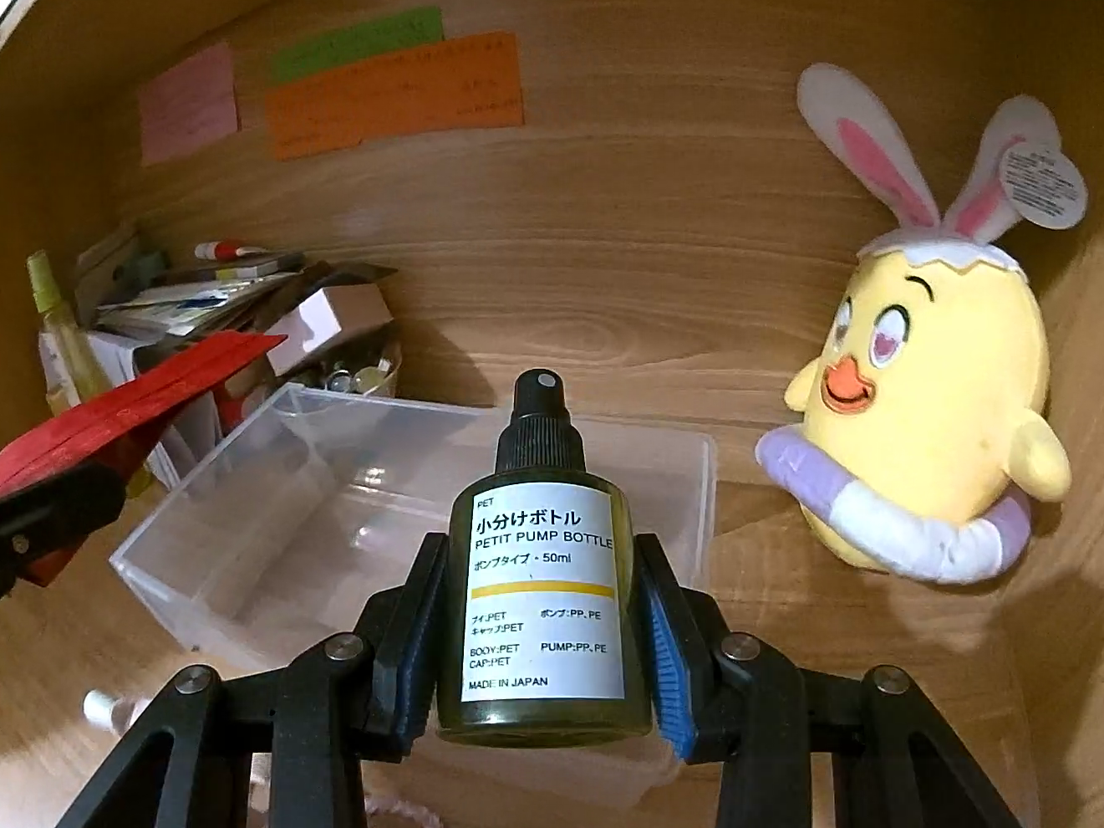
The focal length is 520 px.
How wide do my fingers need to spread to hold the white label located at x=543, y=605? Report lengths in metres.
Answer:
Somewhere near 0.027 metres.
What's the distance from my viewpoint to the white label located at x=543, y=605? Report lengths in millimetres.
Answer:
The camera is 83 millimetres from the white label located at x=543, y=605.
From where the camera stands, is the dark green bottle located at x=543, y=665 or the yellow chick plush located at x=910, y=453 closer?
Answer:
The dark green bottle sits closer.
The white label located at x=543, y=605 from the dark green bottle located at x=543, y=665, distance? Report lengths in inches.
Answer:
~0.4 inches
